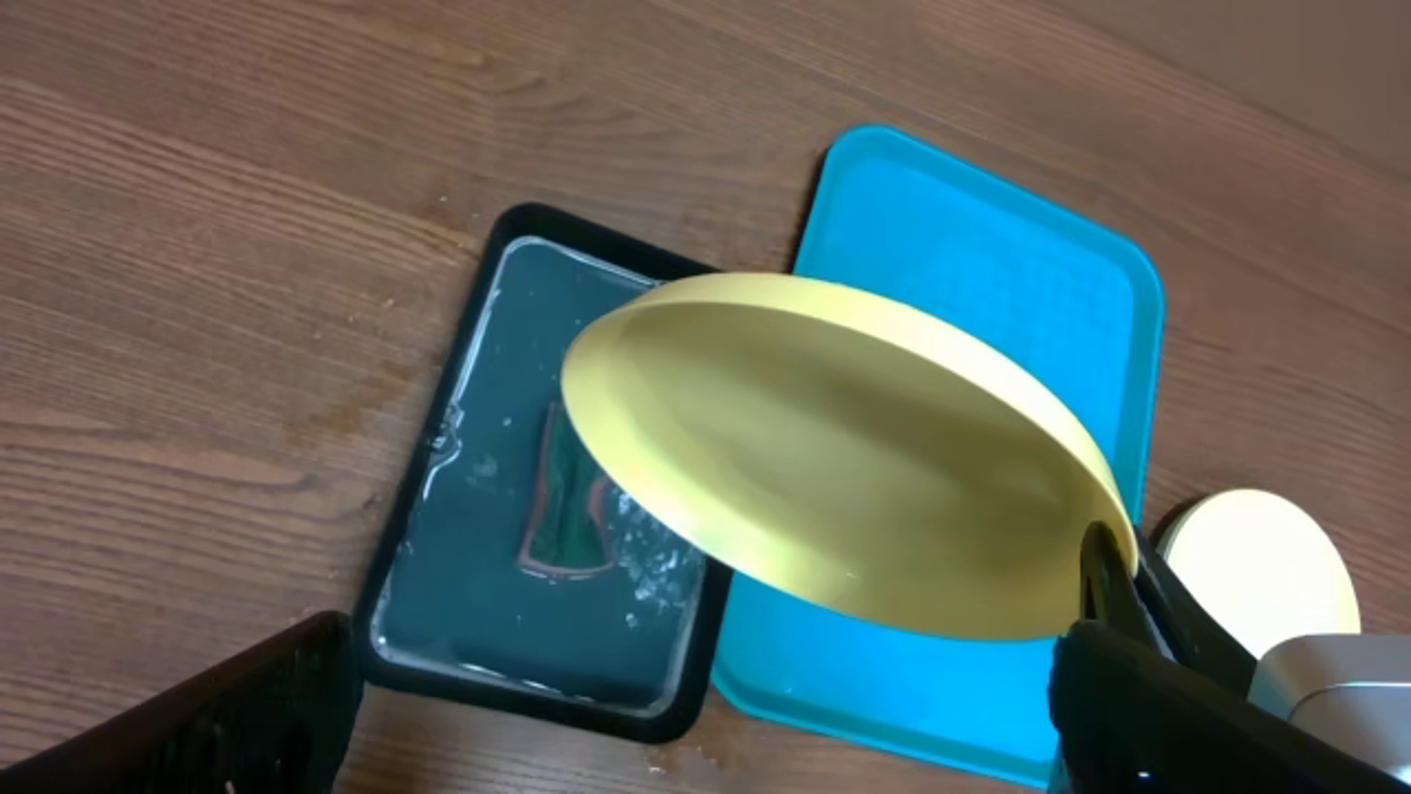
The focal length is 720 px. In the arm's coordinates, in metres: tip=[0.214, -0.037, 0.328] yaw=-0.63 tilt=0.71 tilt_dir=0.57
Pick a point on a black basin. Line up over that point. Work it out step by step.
Black basin: at (477, 550)
Spot straight below the gripper: (527, 568)
Offset right in the image ≈ -0.027 m
Offset up in the image ≈ 0.010 m
Image right, in the arm's axes = (cos(yaw), sin(yaw)) = (cos(-0.63), sin(-0.63)) = (0.808, -0.589)
Image up, in the arm's axes = (-sin(yaw), cos(yaw)) = (0.589, 0.808)
Move = offset right × image right + offset up × image up = -0.027 × (0.808, -0.589) + 0.010 × (0.589, 0.808) = (-0.016, 0.024) m
New position = tip + move = (0.214, -0.037) + (-0.016, 0.024) = (0.198, -0.013) m
Length of the move = √((-0.016)² + 0.024²) = 0.029 m
Lined up to begin with (within 0.02 m)? 0.029 ≥ 0.02, so no
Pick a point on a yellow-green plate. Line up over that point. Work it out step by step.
Yellow-green plate: at (838, 451)
Spot straight below the gripper: (527, 568)
Offset right in the image ≈ 0.087 m
Offset up in the image ≈ 0.046 m
Image right, in the arm's axes = (cos(yaw), sin(yaw)) = (cos(-0.63), sin(-0.63)) = (0.808, -0.589)
Image up, in the arm's axes = (-sin(yaw), cos(yaw)) = (0.589, 0.808)
Move = offset right × image right + offset up × image up = 0.087 × (0.808, -0.589) + 0.046 × (0.589, 0.808) = (0.097, -0.014) m
New position = tip + move = (0.214, -0.037) + (0.097, -0.014) = (0.311, -0.051) m
Length of the move = √(0.097² + (-0.014)²) = 0.098 m
Lined up to begin with (within 0.02 m)? 0.098 ≥ 0.02, so no
